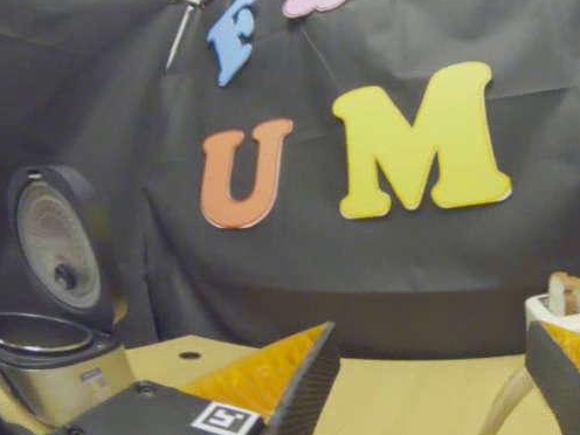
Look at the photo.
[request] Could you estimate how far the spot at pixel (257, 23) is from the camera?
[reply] 109.8 cm
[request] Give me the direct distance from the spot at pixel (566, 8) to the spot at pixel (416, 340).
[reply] 82.3 cm
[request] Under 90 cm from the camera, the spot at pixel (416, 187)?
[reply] yes
